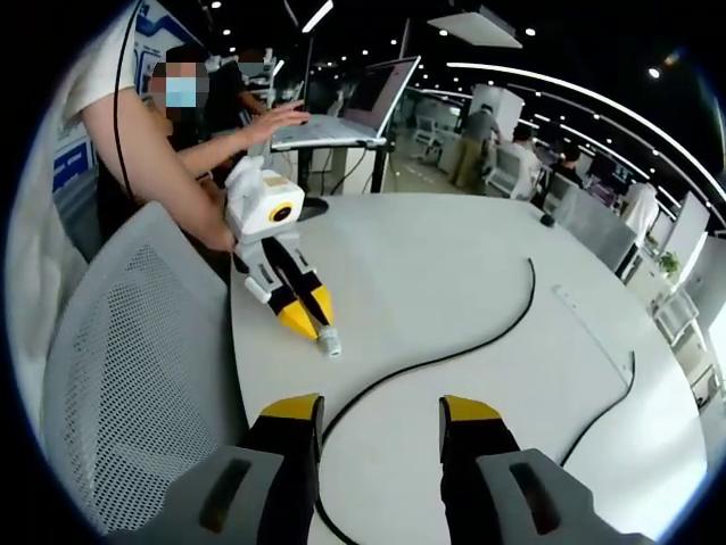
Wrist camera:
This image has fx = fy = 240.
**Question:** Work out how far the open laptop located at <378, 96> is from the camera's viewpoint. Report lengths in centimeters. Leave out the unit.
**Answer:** 51

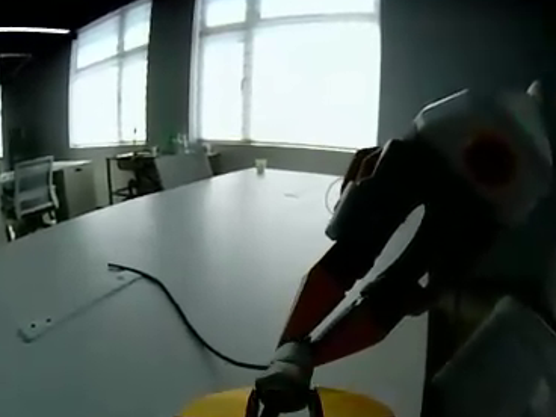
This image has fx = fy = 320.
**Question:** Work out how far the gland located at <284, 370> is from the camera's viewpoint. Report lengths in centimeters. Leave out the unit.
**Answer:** 12

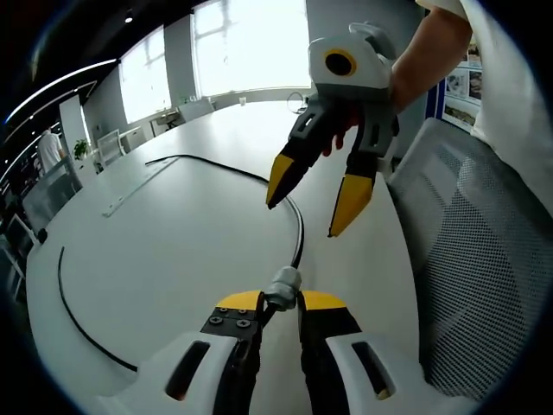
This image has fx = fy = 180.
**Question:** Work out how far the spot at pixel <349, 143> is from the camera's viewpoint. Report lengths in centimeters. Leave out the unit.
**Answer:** 50

